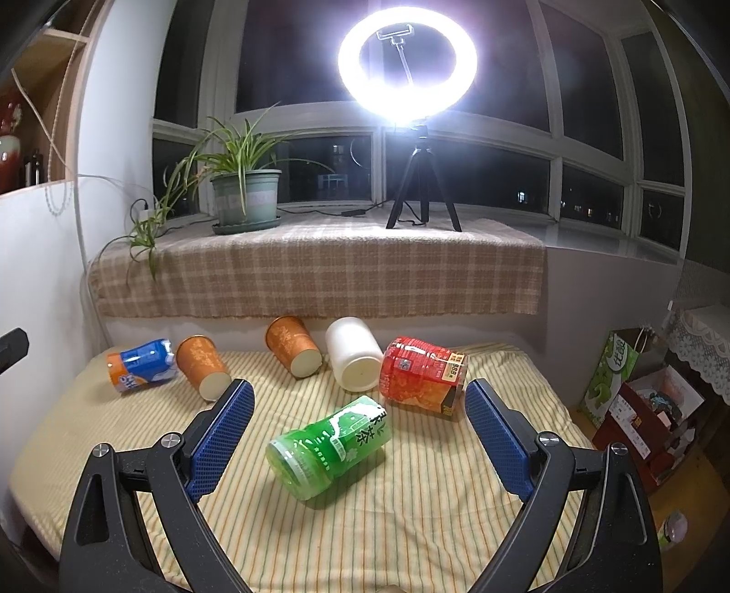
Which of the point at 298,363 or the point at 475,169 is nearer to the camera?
the point at 298,363

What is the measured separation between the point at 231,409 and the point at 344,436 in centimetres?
16.6

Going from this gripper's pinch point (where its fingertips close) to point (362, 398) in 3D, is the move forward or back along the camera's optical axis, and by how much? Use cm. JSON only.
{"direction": "forward", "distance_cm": 15.2}

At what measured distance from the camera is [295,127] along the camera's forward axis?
0.959 meters

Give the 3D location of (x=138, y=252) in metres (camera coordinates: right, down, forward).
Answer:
(-0.420, -0.097, 0.406)

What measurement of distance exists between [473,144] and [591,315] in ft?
3.034

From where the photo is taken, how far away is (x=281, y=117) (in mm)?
937

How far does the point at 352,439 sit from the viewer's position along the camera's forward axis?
0.777 feet

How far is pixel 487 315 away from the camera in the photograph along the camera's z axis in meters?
0.459

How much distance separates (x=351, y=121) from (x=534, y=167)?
0.893m

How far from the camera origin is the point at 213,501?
0.199 metres

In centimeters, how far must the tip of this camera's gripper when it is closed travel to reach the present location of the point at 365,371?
23.3

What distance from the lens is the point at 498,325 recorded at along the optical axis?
46.8 centimetres

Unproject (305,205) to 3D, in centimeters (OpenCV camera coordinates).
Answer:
(-23.1, -41.6, 112.6)

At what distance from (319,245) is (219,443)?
0.354m

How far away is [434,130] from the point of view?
993mm

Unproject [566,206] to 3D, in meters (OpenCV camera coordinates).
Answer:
(1.056, -0.495, 1.086)

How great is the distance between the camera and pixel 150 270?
15.90 inches

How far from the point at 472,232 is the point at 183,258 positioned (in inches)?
19.45

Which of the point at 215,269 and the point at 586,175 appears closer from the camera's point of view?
the point at 215,269

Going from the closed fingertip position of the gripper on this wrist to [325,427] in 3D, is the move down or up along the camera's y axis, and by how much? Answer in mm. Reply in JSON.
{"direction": "down", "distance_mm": 77}

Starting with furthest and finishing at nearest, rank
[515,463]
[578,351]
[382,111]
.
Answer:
[578,351]
[382,111]
[515,463]

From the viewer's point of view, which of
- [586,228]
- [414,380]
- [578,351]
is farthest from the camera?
[586,228]

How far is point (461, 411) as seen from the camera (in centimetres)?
32.1

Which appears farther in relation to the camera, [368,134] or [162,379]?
[368,134]

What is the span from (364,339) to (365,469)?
0.568 ft

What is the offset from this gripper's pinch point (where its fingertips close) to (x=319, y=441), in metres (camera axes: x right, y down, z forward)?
(-0.036, 0.083, 0.092)
